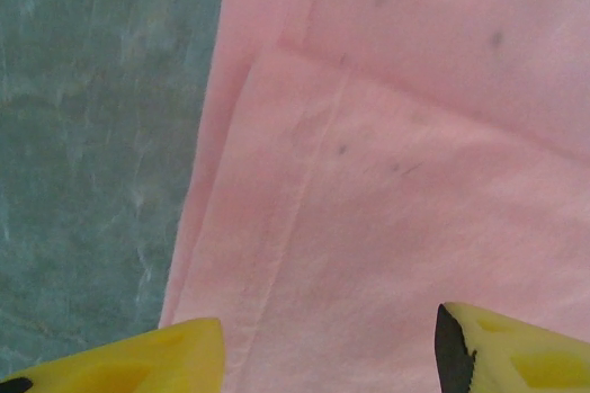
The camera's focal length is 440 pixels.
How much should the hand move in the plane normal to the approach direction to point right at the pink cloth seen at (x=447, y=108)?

1.2 in right and 1.3 in up

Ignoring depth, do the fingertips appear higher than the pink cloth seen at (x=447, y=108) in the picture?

no

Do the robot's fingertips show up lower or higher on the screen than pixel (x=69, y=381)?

higher

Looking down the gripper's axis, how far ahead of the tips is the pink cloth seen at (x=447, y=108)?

1.7 in

